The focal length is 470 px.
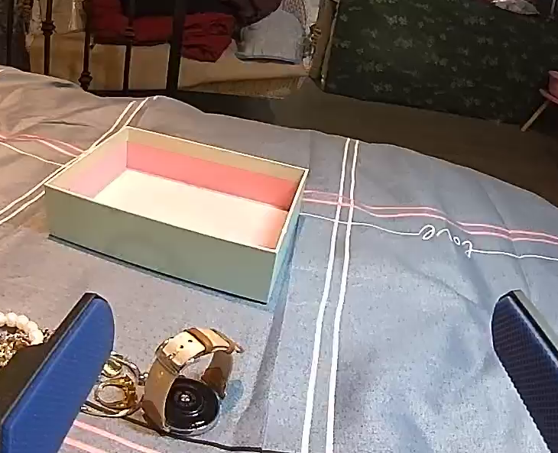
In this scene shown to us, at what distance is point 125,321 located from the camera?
30.8 centimetres

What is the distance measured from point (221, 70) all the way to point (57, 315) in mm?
1417

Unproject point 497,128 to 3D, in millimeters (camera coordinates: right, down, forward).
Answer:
(1364, -580, 2658)

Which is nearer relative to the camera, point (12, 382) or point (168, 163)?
point (12, 382)

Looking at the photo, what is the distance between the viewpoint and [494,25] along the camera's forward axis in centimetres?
246.1

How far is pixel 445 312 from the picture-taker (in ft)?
1.219

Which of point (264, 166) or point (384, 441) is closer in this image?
point (384, 441)

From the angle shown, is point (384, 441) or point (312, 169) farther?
point (312, 169)

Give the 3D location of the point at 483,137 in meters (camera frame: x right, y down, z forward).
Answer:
(1.156, -0.478, 2.447)

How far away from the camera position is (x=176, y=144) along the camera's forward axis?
0.470 m

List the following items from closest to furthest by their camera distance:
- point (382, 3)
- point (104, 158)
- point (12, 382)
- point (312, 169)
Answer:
point (12, 382), point (104, 158), point (312, 169), point (382, 3)

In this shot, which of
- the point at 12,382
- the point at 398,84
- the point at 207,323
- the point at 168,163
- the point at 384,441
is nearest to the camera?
the point at 12,382

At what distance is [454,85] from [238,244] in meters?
2.674

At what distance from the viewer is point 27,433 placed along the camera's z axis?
0.069 m

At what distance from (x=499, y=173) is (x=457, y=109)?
2.714ft

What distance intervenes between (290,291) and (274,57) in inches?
55.45

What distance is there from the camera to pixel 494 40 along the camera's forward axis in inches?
98.42

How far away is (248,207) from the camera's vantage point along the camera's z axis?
474 millimetres

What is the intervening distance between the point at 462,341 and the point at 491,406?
7.0 cm

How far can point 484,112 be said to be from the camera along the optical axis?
2728mm

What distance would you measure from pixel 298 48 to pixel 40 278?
153.8 centimetres

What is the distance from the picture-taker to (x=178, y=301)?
0.340 metres

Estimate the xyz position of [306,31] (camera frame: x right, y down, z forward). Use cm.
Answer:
(10.6, -75.2, 171.1)
